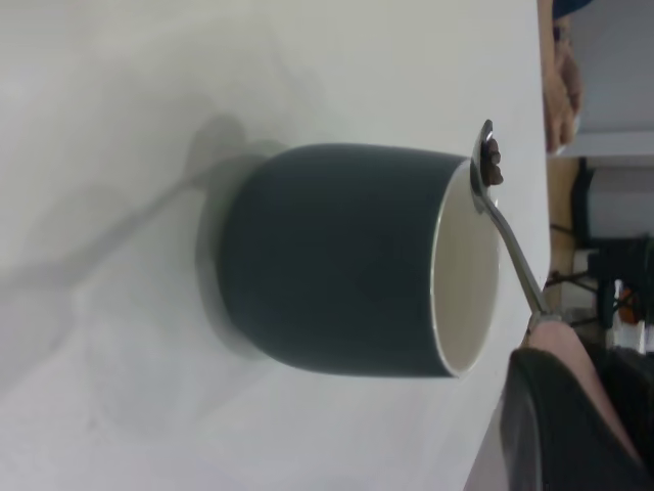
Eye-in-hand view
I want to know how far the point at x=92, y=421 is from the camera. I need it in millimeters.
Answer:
199 millimetres
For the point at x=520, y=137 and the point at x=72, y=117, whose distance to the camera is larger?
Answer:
the point at x=520, y=137
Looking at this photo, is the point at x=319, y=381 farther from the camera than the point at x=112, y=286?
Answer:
yes
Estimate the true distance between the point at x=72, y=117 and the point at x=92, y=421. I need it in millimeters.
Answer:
94 millimetres
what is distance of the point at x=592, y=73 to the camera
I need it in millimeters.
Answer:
1385 millimetres
